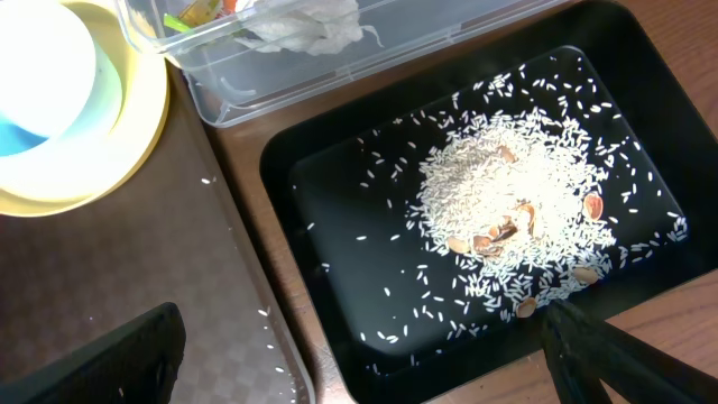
Query: Compute the depth of the black tray at 336,225 in camera coordinates.
Result: 10.4 inches
Query: Guess how far pixel 623,113 is from the lens.
Result: 10.5 inches
Query: What's the distance to pixel 181,267 from the camera position?
Result: 10.5 inches
Query: Distance of pixel 623,113 relative to pixel 240,237?
Result: 11.7 inches
Query: Camera distance of pixel 218,239?
Result: 10.6 inches
Query: Find the distance between pixel 230,201 and the camera.
Result: 10.7 inches
